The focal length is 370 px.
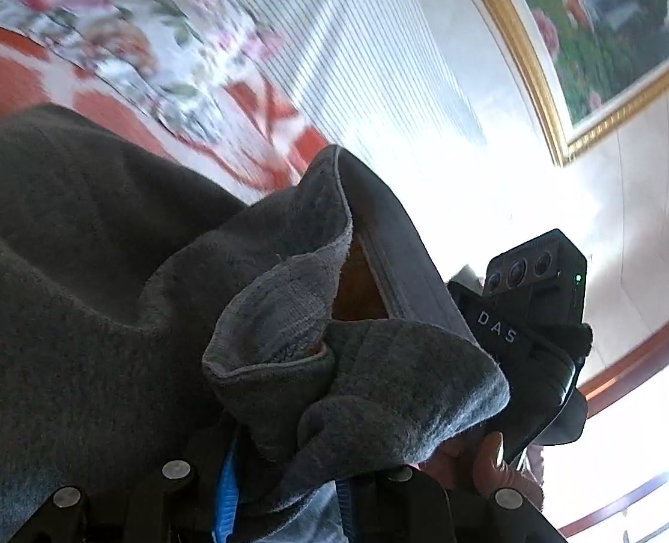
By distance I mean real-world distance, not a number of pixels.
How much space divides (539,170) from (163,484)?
1391mm

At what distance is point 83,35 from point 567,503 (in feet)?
8.57

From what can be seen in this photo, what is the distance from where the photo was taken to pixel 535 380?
0.15 meters

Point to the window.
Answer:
(668,443)

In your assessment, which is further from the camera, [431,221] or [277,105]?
[431,221]

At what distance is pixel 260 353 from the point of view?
9.5 cm

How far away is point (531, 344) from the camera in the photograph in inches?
5.86

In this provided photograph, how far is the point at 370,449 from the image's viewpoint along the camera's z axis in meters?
0.08

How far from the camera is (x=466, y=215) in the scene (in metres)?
0.94

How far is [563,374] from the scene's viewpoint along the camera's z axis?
14.9 centimetres

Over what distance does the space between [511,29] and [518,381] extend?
1.00 metres

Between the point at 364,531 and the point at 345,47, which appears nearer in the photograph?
the point at 364,531

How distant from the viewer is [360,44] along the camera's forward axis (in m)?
0.55

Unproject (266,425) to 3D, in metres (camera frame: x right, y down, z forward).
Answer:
(-0.017, 0.041, 0.090)

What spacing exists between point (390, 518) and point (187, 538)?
1.77 inches

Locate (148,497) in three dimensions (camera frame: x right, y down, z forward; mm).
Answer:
(-38, 48, 60)

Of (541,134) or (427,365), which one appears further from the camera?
(541,134)

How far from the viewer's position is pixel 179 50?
344 mm
